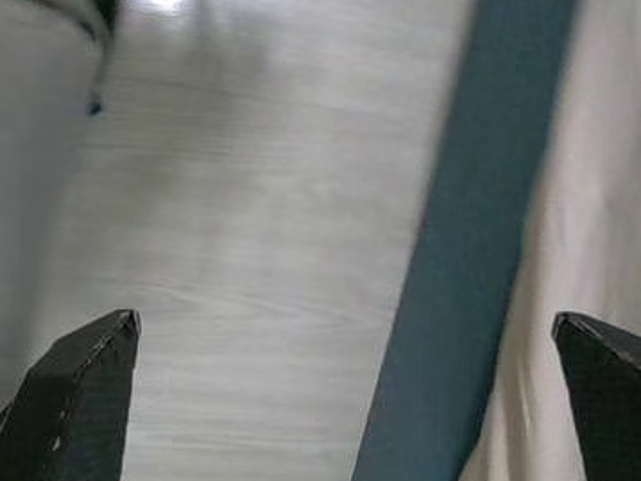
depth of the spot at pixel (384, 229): 0.679 m
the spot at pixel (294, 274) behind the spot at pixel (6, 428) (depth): 0.596 m
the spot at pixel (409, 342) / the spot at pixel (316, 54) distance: 0.271 m
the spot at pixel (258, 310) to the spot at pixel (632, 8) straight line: 0.411 m
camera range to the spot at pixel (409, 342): 0.672 m
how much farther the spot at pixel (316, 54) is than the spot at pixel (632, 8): 0.229 m
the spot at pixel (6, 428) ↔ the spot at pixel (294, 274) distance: 0.596 m
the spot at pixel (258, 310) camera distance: 0.674 m
